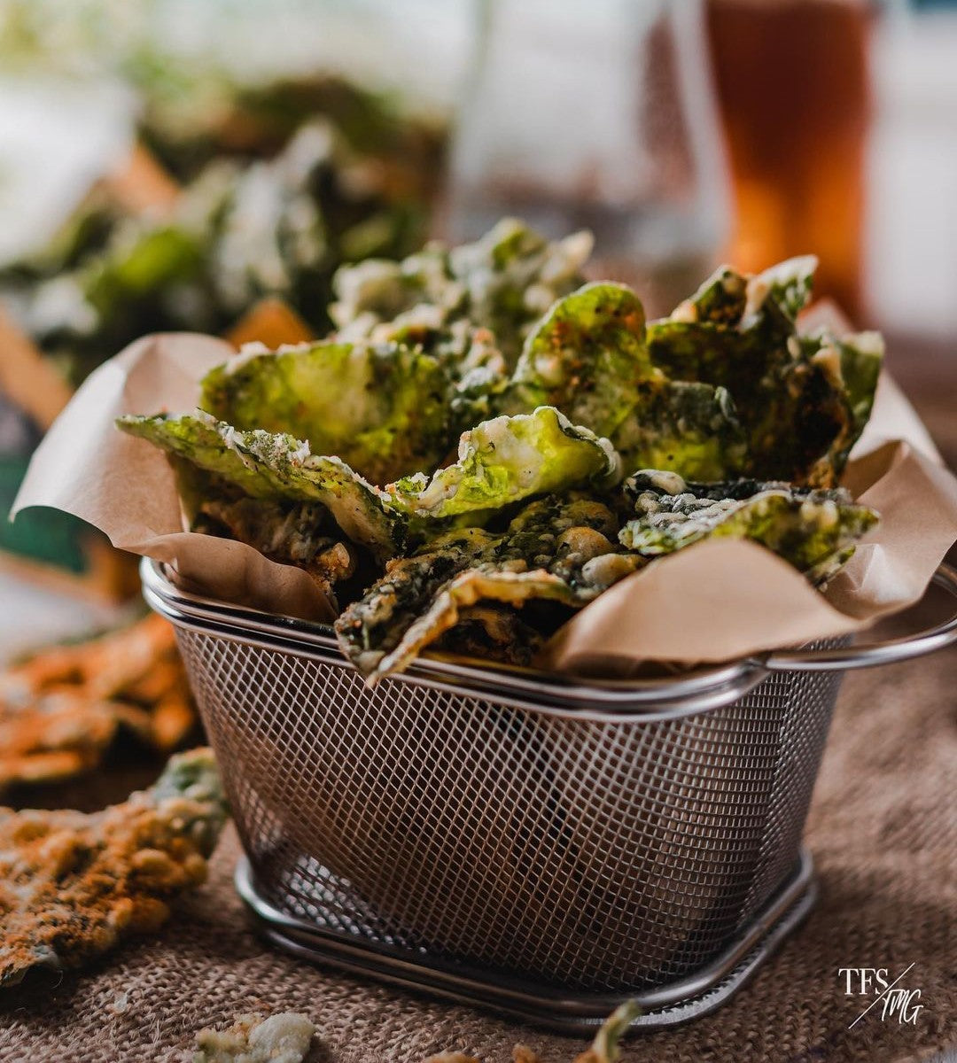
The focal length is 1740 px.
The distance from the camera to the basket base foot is 0.281 metres.
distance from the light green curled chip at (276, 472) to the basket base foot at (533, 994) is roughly 0.094 metres
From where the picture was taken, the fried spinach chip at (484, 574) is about 0.254 metres away.
